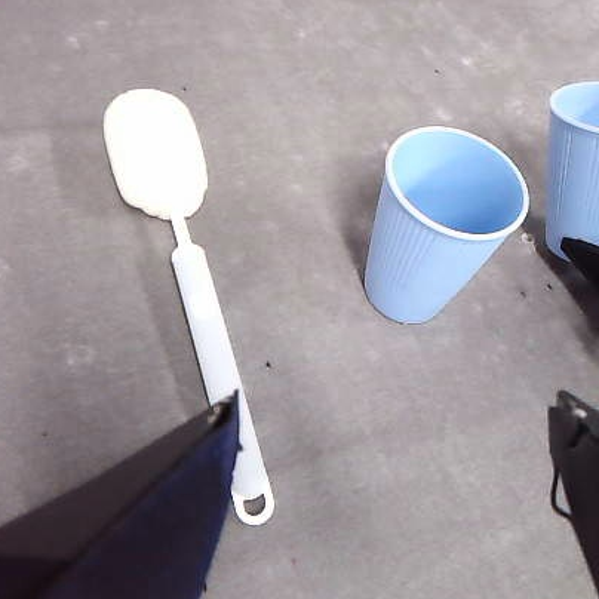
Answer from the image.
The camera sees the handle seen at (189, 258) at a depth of 40 cm.
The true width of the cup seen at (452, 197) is 7 cm.
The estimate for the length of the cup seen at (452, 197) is 12 cm.
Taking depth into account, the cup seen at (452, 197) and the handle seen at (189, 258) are 17 cm apart.
